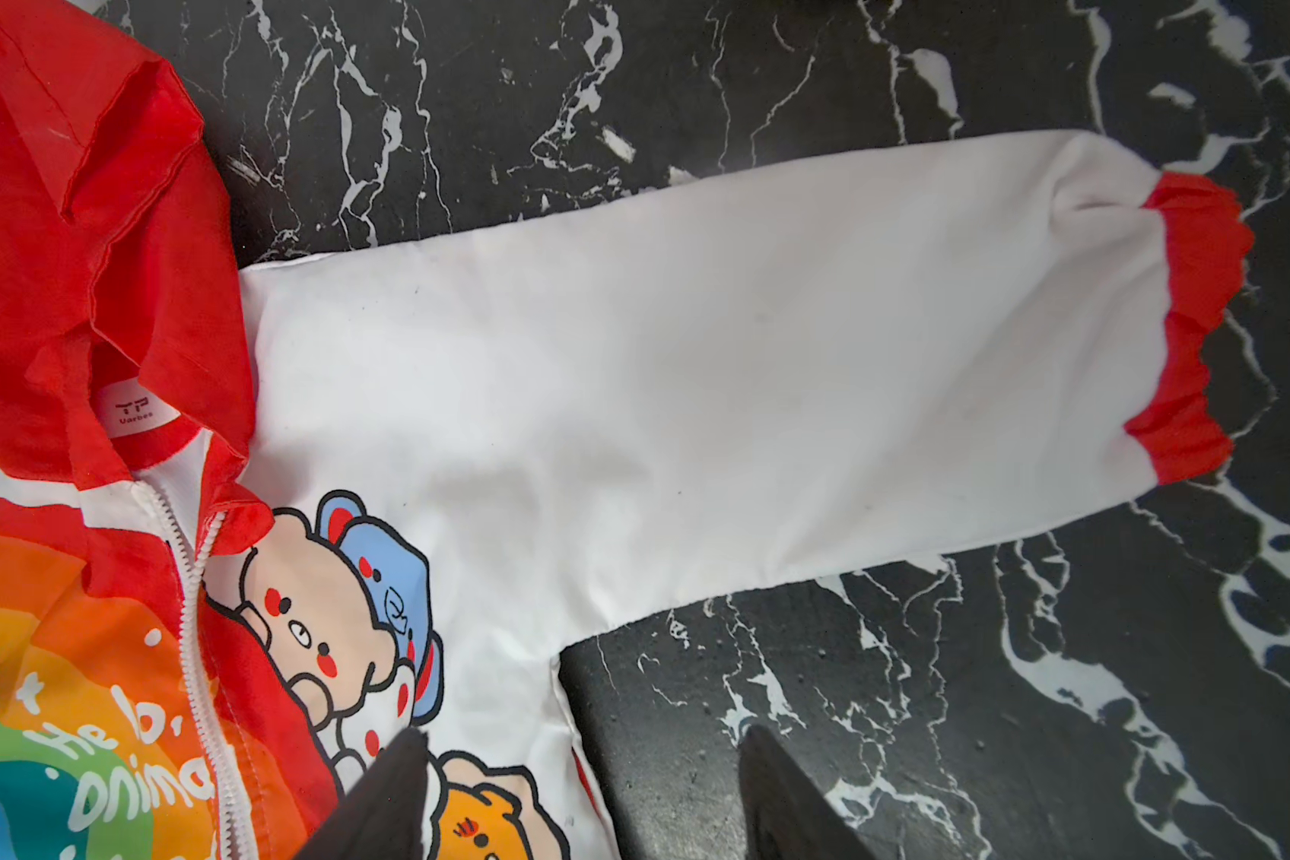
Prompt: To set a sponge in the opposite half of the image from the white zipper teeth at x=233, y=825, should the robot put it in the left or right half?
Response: right

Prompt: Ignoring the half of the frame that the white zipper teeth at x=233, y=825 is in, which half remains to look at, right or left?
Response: right

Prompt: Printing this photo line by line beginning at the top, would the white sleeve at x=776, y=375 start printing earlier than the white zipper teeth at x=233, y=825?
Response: yes

